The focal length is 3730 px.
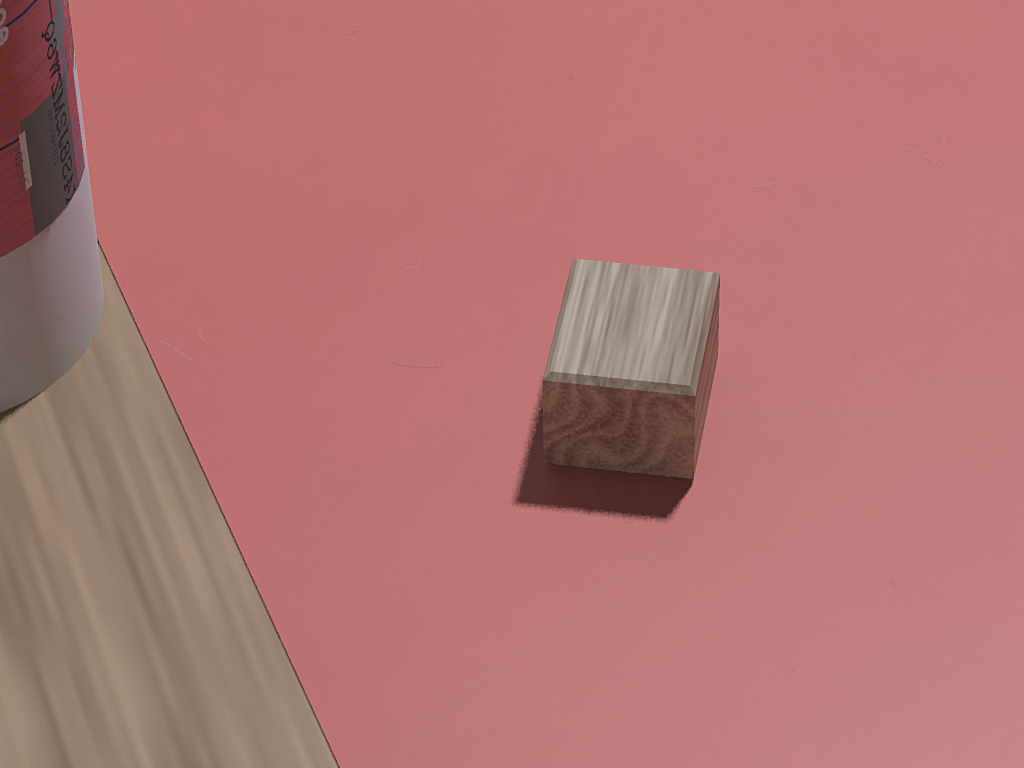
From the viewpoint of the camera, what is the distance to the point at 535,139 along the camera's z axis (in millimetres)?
839

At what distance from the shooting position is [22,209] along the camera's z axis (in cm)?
74.8

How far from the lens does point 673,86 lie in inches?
33.55

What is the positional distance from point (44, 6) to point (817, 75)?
20.4cm

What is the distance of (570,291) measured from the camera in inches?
29.96

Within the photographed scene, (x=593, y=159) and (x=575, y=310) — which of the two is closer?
(x=575, y=310)

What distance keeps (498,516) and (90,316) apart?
0.103 metres

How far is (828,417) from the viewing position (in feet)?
2.524

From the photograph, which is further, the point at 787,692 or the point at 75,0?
the point at 75,0

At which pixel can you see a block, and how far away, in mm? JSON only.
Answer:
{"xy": [631, 368], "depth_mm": 743}

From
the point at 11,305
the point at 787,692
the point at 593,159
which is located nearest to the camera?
the point at 787,692

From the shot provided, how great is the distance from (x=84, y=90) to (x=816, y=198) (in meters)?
0.171

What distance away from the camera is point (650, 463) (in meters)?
0.754

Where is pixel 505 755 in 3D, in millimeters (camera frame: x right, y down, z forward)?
(-1, 70, 702)

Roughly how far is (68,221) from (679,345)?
129 mm

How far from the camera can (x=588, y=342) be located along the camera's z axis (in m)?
0.749

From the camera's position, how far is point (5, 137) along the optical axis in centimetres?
73.4

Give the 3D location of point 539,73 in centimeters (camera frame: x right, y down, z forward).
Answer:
(0.6, -7.1, 85.7)
